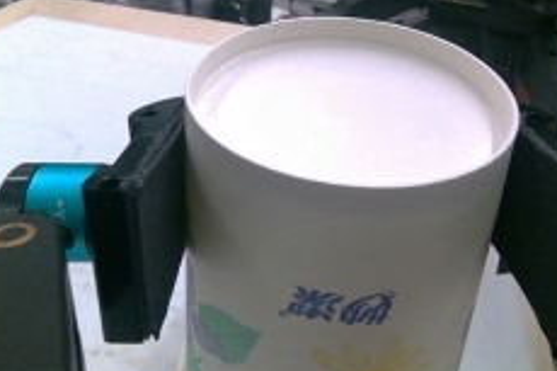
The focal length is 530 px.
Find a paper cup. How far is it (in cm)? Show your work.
Location: (349, 122)
Edges: (191, 218), (491, 225)
Apparent size = sqrt((491 - 191)^2 + (225 - 218)^2) = 300 px
Physical size ≈ 5.0 cm
Depth = focal length * physical size / apparent size = 530 * 5.0 / 300 = 8.8 cm
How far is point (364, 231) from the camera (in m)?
0.08
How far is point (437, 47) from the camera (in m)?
0.10
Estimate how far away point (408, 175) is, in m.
0.08
